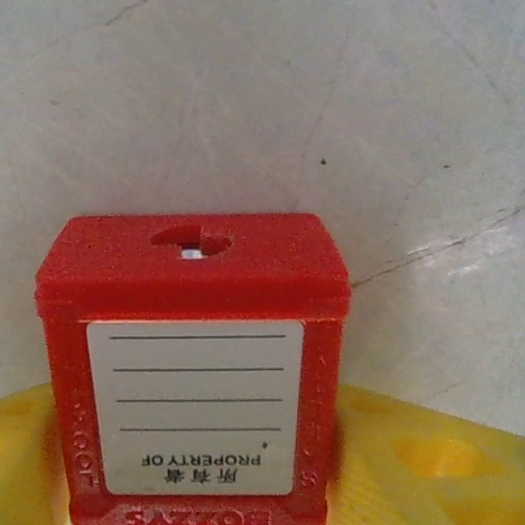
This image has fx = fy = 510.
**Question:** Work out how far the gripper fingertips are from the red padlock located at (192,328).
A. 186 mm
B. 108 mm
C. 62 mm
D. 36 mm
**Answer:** D

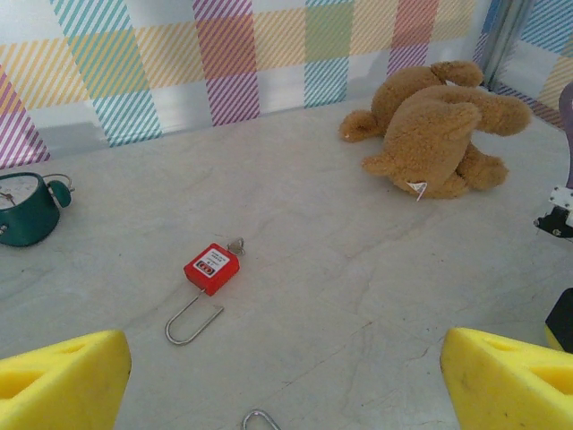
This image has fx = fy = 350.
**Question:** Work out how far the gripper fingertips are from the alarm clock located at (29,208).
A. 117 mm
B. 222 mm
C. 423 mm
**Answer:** C

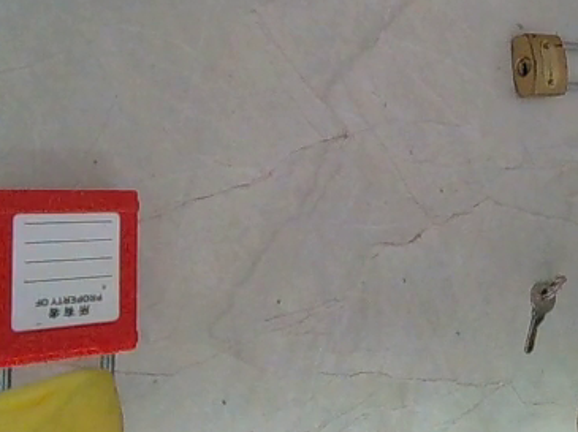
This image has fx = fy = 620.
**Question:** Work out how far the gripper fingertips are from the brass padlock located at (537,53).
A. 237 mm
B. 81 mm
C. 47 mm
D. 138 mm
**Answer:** A

